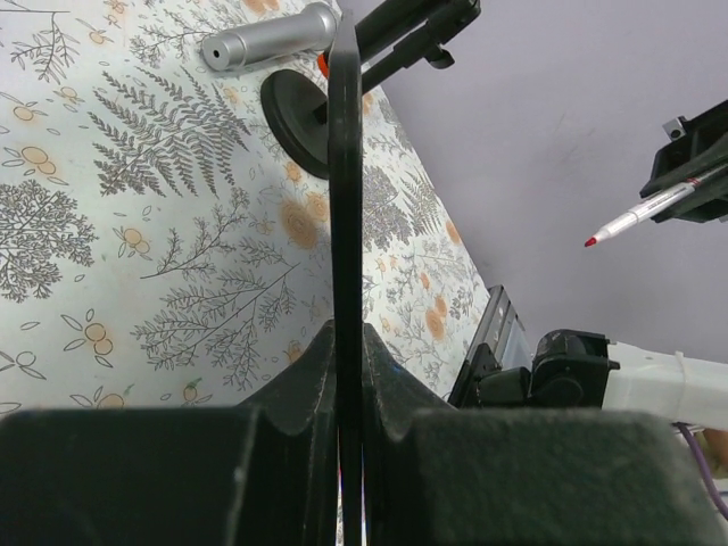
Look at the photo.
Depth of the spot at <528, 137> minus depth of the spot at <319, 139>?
roughly 238 mm

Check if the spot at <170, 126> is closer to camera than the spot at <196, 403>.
no

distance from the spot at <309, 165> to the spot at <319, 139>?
roughly 32 mm

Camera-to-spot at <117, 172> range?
roughly 258 mm

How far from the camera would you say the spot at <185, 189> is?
roughly 296 mm

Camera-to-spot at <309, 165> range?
roughly 416 mm

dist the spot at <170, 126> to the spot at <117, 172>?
roughly 63 mm

